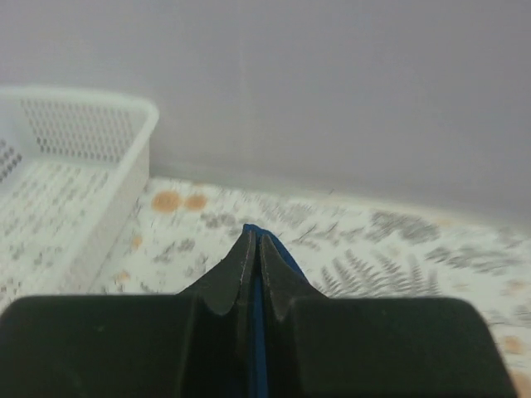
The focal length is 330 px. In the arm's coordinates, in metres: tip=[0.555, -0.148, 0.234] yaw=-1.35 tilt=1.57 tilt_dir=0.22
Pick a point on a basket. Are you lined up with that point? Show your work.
Basket: at (75, 145)
Spot straight below the gripper: (258, 361)
Error right in the image ≈ -0.262 m
Error up in the image ≈ 0.274 m
Image right, in the arm's axes = (cos(yaw), sin(yaw)) = (cos(-1.35), sin(-1.35)) = (0.219, -0.976)
Image up, in the arm's axes = (-sin(yaw), cos(yaw)) = (0.976, 0.219)
Move = error right × image right + error up × image up = -0.262 × (0.219, -0.976) + 0.274 × (0.976, 0.219) = (0.210, 0.316) m
New position = tip + move = (0.555, -0.148) + (0.210, 0.316) = (0.765, 0.168) m
Distance to move = √(0.210² + 0.316²) = 0.379 m
Lined up (within 0.02 m)? 0.379 ≥ 0.02, so no
